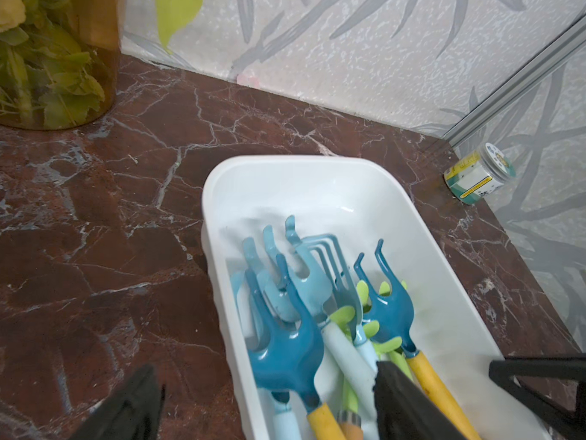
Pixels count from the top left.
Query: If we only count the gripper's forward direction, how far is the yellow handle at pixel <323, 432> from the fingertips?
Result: I'd say 0.051 m.
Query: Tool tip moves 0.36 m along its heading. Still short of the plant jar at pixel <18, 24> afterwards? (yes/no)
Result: no
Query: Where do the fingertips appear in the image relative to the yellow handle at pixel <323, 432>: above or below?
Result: The fingertips appear above the yellow handle at pixel <323, 432> in the image.
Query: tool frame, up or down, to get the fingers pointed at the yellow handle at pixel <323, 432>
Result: Shift down.
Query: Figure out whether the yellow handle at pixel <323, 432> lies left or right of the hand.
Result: Easy: right.
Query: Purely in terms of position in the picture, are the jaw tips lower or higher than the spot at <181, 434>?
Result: In the picture, the jaw tips appear higher than the spot at <181, 434>.
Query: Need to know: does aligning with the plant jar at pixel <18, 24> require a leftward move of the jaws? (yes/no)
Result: yes
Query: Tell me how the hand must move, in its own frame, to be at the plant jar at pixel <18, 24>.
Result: It's 0.169 m to the left, 0.108 m up and 0.168 m forward in the gripper's frame.
